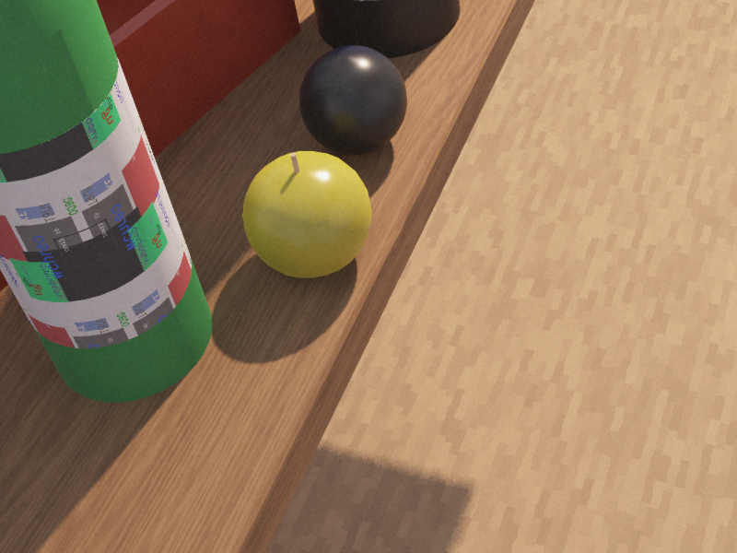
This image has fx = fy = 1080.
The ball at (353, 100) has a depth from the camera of 541 millimeters.
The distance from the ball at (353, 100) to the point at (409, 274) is 906 millimeters.
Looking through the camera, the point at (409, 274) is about 1441 millimeters away.
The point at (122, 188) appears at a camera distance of 417 millimeters.
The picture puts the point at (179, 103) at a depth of 603 millimeters.
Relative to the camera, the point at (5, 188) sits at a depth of 393 millimeters.
